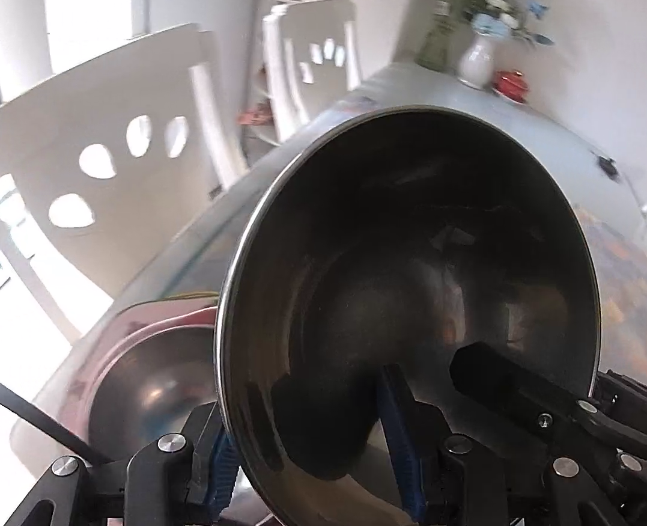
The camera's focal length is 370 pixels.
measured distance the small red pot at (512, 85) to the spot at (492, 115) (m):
0.18
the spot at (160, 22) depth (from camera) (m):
0.75
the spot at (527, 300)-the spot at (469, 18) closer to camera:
spot at (527, 300)
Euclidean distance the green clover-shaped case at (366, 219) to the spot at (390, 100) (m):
Not visible
